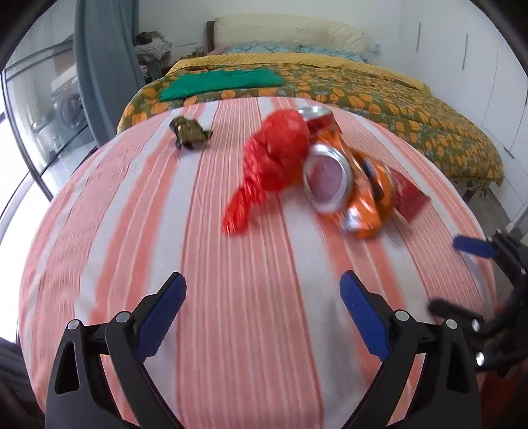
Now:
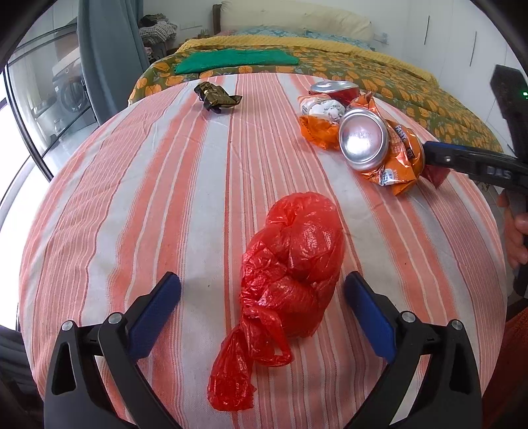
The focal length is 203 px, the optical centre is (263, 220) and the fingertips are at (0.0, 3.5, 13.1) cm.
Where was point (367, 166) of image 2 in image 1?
[329, 210]
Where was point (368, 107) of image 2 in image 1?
[332, 142]
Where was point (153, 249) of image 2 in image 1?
[124, 292]
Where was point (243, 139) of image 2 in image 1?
[208, 181]
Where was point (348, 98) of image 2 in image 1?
[320, 128]
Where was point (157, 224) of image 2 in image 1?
[127, 269]
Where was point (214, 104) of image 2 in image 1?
[185, 142]
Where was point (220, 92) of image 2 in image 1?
[193, 127]
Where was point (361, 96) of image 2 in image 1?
[327, 130]
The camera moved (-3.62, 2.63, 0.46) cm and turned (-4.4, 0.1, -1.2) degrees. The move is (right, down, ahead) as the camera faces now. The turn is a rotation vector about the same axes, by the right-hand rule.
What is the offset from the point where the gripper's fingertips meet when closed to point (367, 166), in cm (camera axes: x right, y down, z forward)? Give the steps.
Match in image 1: (329, 210)
Lens distortion: too large to triangulate
Depth ≈ 15.5 cm
Right of the camera ≈ 9.1 cm
Down from the camera ≈ -4.7 cm
From the fingertips = (right, down, depth) − fingertips = (9.1, -4.7, 15.5) − (0.0, 3.5, 13.1) = (9.1, -8.2, 2.4) cm
Would closing now pinch that exact spot? no
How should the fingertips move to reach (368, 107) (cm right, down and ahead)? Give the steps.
Match in image 1: (332, 142)
Lens distortion: too large to triangulate
Depth ≈ 14.0 cm
Right of the camera ≈ 9.2 cm
Down from the camera ≈ -10.0 cm
From the fingertips = (right, down, depth) − fingertips = (9.2, -10.0, 14.0) − (0.0, 3.5, 13.1) = (9.2, -13.5, 0.9) cm
Would closing now pinch that exact spot? no
